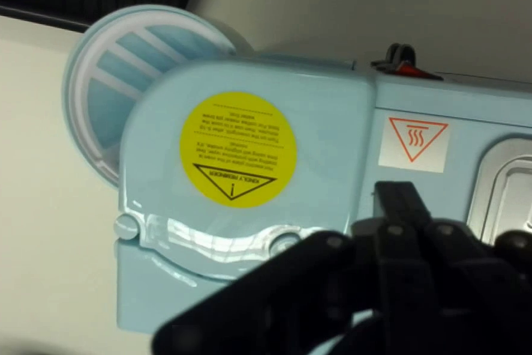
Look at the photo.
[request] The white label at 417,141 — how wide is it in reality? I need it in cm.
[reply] 3.5 cm.
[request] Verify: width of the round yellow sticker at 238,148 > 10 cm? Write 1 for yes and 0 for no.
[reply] 0
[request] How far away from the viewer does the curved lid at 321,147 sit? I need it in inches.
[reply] 9.3 in.
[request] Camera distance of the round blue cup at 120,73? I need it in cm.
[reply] 27.0 cm.
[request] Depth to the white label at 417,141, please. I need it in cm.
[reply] 23.6 cm.
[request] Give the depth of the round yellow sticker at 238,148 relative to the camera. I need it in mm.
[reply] 239 mm.
